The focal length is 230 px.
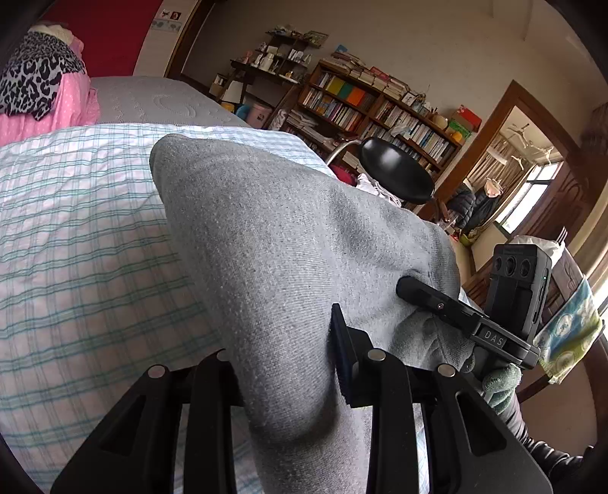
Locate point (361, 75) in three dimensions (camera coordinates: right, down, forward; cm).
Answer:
(56.3, -161.8, 166.5)

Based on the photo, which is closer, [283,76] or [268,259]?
[268,259]

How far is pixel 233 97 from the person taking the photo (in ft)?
8.812

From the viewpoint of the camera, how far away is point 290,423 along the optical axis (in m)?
0.064

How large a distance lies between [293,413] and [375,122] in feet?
7.276

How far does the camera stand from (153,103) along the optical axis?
1.006 meters

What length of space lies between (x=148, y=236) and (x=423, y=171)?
1.208 m

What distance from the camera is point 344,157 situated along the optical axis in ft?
6.716

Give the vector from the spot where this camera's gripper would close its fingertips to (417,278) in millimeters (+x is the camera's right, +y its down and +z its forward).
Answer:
(100, -11, 50)

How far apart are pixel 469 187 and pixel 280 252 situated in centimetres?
478.5

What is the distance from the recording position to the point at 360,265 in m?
0.148

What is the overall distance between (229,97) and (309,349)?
3.511 metres

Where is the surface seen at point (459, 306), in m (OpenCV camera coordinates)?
(0.127, 0.044, 0.152)

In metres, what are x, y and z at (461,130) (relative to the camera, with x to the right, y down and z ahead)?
(1.307, -0.980, 1.385)

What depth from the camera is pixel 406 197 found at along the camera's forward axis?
1059 millimetres

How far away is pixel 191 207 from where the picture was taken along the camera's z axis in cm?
9.4

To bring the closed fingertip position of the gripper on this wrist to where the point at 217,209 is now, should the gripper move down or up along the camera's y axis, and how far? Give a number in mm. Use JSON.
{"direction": "up", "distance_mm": 52}

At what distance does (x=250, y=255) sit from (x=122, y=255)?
225 millimetres

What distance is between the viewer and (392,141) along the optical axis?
1.747m

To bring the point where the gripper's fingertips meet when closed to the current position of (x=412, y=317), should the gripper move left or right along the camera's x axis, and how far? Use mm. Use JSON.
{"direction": "right", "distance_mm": 96}

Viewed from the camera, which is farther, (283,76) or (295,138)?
(283,76)

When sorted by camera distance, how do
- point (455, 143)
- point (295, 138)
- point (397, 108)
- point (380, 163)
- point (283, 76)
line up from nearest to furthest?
1. point (295, 138)
2. point (380, 163)
3. point (455, 143)
4. point (397, 108)
5. point (283, 76)

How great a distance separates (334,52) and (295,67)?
0.707 m

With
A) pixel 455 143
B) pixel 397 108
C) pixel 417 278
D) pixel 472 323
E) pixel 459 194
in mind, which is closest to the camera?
pixel 472 323

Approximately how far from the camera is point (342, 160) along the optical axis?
205.3 centimetres

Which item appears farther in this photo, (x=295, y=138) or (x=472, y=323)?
(x=295, y=138)

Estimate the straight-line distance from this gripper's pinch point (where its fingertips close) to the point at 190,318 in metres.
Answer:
0.140
